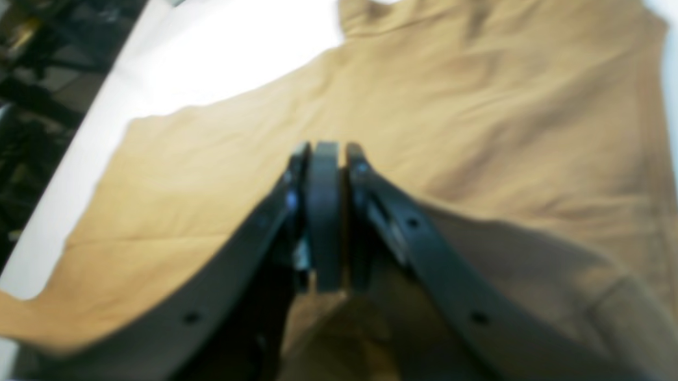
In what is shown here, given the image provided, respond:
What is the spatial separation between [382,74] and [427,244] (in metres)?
0.249

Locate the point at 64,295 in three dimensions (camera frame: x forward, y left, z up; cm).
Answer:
(40.2, 31.4, -12.1)

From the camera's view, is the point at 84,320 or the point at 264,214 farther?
the point at 84,320

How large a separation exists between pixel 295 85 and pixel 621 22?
25.8 centimetres

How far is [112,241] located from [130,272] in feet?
0.241

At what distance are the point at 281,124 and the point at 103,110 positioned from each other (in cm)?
47.5

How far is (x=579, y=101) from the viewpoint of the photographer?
0.204 meters

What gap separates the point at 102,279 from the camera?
0.376m

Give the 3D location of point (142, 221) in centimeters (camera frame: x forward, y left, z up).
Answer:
(38.9, 21.6, -3.4)

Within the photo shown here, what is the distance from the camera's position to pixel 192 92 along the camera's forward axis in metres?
0.479

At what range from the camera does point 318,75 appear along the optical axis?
34.5 centimetres

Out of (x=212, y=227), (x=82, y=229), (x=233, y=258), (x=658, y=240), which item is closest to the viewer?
(x=233, y=258)

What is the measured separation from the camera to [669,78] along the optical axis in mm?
186

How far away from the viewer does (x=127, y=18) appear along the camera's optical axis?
991 millimetres

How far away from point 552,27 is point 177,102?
0.440 m

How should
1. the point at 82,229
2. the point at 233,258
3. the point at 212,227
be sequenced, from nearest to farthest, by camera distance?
the point at 233,258 → the point at 212,227 → the point at 82,229

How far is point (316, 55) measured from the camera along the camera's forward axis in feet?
1.192

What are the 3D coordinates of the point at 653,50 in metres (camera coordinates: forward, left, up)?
(0.196, -0.174, 0.077)

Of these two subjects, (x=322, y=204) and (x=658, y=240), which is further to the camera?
(x=658, y=240)

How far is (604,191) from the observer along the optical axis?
0.582 feet

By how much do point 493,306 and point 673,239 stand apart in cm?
15.6

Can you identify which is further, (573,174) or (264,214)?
(573,174)

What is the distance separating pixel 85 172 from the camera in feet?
1.784
